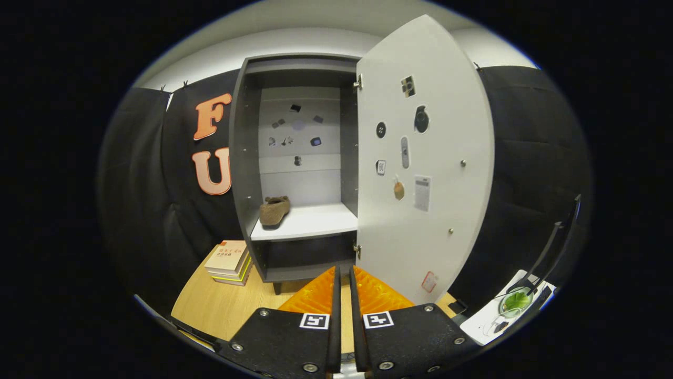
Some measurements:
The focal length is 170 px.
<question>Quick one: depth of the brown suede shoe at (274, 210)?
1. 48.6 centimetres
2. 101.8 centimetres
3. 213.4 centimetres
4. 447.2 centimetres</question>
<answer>1</answer>
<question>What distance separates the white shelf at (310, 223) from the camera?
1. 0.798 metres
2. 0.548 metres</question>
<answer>2</answer>
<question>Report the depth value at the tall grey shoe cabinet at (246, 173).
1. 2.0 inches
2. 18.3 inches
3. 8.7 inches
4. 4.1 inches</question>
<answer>2</answer>
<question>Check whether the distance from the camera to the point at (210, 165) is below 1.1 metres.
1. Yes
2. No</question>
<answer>1</answer>
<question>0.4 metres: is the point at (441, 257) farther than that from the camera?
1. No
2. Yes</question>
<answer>1</answer>
